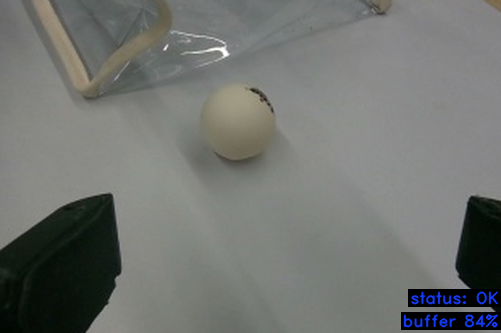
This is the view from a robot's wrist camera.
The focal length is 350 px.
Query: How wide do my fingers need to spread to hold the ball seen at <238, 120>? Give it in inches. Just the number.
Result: 1.5
